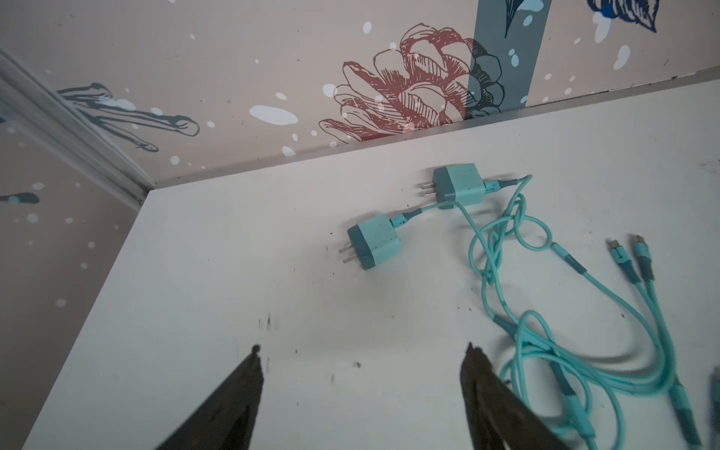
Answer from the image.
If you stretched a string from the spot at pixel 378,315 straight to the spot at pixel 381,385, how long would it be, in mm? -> ~54 millimeters
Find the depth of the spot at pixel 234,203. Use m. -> ~0.356 meters
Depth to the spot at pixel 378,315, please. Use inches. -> ~9.5 inches
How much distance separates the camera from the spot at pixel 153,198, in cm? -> ~39.3 centimeters
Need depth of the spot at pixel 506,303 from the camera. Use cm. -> ~22.6 centimeters
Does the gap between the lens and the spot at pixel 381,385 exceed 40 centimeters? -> no
